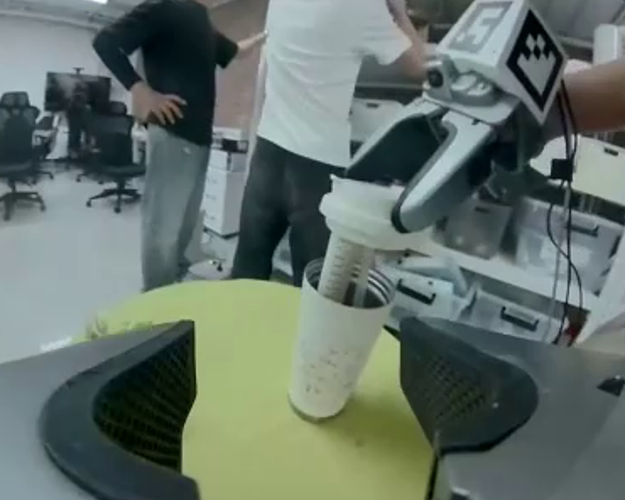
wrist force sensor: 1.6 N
Question: I need to know which of the white lid near (364, 211) and the surface at (190, 10) is farther from the camera. Tell me briefly.
Answer: The surface at (190, 10) sits farther back.

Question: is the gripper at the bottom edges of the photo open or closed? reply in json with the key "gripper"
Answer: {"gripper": "open"}

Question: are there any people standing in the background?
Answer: yes, there are

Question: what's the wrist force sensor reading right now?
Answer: 1.6 N

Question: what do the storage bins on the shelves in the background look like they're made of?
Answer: they look like they're made of clear plastic.

Question: How far is the speckled white bottle near (330, 360) from me, looking through this camera? Report lengths in inches. Tell me briefly.
Answer: Approximately 8.8 in.

